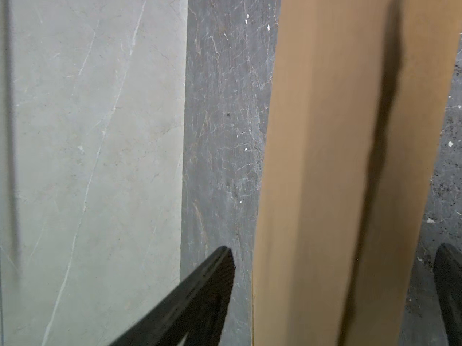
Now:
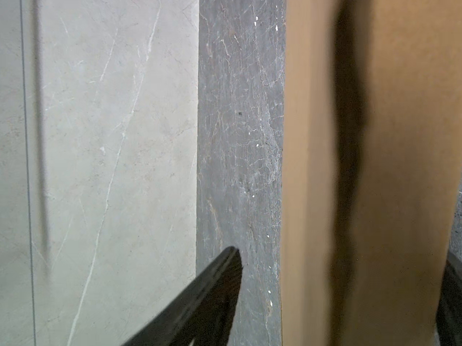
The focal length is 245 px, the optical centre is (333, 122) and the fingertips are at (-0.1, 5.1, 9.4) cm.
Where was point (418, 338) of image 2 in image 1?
out of view
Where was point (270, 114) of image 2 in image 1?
[260, 117]
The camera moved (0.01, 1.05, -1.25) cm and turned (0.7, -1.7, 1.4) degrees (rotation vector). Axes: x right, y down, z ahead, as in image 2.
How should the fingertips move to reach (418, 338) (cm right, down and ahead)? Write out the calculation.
Same point in image 1: out of view, so can't triangulate
Estimated depth ~ 7.9 cm
Right of the camera ~ 2.7 cm
Down from the camera ~ 6.6 cm
Offset = (right, down, depth) - fingertips = (2.7, 6.6, 7.9) - (-0.1, 5.1, 9.4) = (2.8, 1.5, -1.5) cm
If I closed now, would that point be between the fingertips? maybe
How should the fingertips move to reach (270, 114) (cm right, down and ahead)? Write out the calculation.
Same point in image 1: (260, 117)
Lens distortion: small
With the camera's turn undone = (260, 117) rotated by (-0.7, 1.7, -1.4) degrees = (268, 122)
Parallax in y = 122 - 114 = 8 px, too small to triangulate
Estimated depth ~ 32.9 cm
Right of the camera = (x - centre x) * depth / focal length = (270 - 333) * 32.9 / 245 = -8.5 cm
Down from the camera = (y - centre y) * depth / focal length = (114 - 122) * 32.9 / 245 = -1.1 cm
Offset = (right, down, depth) - fingertips = (-8.5, -1.1, 32.9) - (-0.1, 5.1, 9.4) = (-8.4, -6.2, 23.5) cm
If I closed now, would that point be between the fingertips? no
